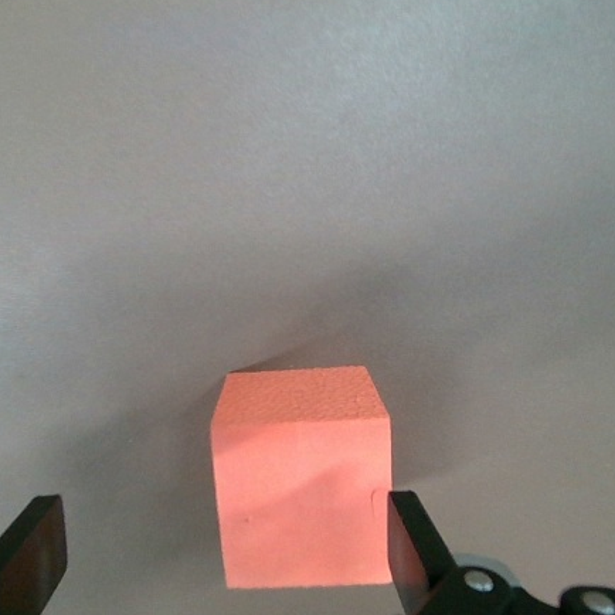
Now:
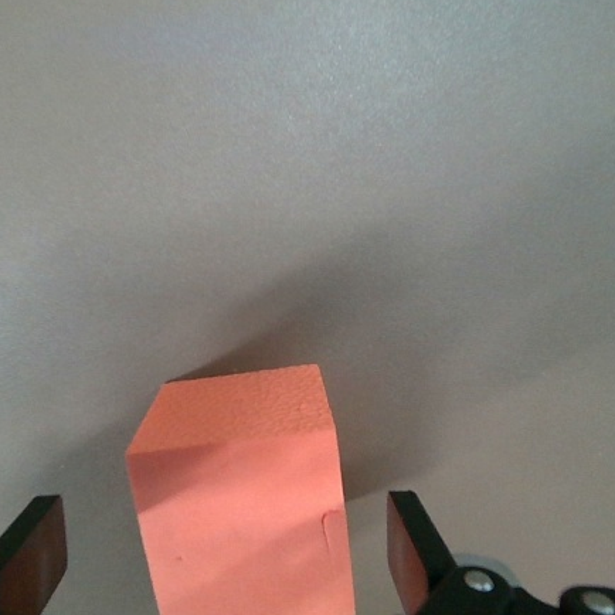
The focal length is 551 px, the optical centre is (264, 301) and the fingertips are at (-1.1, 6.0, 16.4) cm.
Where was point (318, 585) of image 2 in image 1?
[363, 552]
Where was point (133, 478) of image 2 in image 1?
[215, 448]
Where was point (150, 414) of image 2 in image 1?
[223, 397]
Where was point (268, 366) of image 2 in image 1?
[320, 365]
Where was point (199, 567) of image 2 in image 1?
[262, 529]
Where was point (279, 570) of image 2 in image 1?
[332, 536]
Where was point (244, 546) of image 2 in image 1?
[303, 513]
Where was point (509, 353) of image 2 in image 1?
[530, 363]
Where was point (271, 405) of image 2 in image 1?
[330, 396]
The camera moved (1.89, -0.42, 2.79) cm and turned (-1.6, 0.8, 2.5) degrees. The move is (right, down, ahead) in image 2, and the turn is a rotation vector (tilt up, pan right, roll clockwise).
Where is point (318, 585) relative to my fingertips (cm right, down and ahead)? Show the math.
Same point in image 1: (363, 552)
Lens distortion: small
Without the rotation = (363, 552) rotated by (1.6, -0.8, -2.5) degrees = (364, 529)
Parallax in y = 529 - 585 = -56 px
Pixels from centre = 529 - 301 = 228 px
Depth = (focal length * move down - pixels from centre * move ahead) / parallax = (551 * (-0.42) - 228 * 2.79) / (-56) = (-231.42 - 636.12) / (-56) = -867.54 / (-56) = 15.5 cm
Right of the camera = (x - centre x) * depth / focal length = (318 - 264) * 15.5 / 551 = 1.5 cm
Down from the camera = (y - centre y) * depth / focal length = (585 - 301) * 15.5 / 551 = 8.0 cm
Offset = (right, down, depth) - fingertips = (1.5, 8.0, 15.5) - (-1.1, 6.0, 16.4) = (2.6, 2.0, -0.9) cm
Between the fingers? no
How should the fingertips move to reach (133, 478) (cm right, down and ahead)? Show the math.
Same point in image 1: (215, 448)
Lens distortion: small
Without the rotation = (215, 448) rotated by (1.6, -0.8, -2.5) degrees = (214, 434)
Parallax in x = 214 - 133 = 81 px
Pixels from centre = 214 - 264 = -50 px
Depth = (focal length * move right - pixels from centre * move ahead) / parallax = (551 * 1.89 - (-50) * 2.79) / 81 = (1041.39 - (-139.5)) / 81 = 1180.89 / 81 = 14.6 cm
Right of the camera = (x - centre x) * depth / focal length = (133 - 264) * 14.6 / 551 = -3.5 cm
Down from the camera = (y - centre y) * depth / focal length = (478 - 301) * 14.6 / 551 = 4.7 cm
Offset = (right, down, depth) - fingertips = (-3.5, 4.7, 14.6) - (-1.1, 6.0, 16.4) = (-2.4, -1.3, -1.8) cm
Between the fingers? maybe
